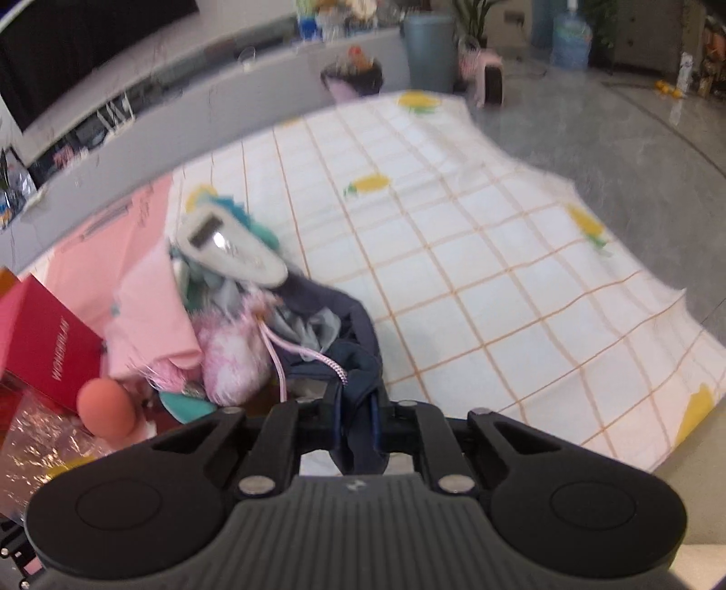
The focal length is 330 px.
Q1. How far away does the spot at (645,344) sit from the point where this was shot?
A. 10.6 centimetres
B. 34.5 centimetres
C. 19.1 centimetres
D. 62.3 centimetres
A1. C

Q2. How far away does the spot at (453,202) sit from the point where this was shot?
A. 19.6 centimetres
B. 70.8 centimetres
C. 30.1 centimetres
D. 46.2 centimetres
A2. C

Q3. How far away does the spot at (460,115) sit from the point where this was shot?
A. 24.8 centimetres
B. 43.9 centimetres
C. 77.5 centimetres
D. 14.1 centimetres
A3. B

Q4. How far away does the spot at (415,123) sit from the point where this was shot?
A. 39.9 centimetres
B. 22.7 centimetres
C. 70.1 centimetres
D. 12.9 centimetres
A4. A

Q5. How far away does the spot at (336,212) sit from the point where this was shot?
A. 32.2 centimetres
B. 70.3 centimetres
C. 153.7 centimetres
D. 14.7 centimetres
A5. A

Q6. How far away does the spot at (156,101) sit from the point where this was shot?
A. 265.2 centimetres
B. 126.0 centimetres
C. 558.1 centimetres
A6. B

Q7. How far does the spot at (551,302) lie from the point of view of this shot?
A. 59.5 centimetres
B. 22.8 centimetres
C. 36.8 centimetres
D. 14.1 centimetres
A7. B

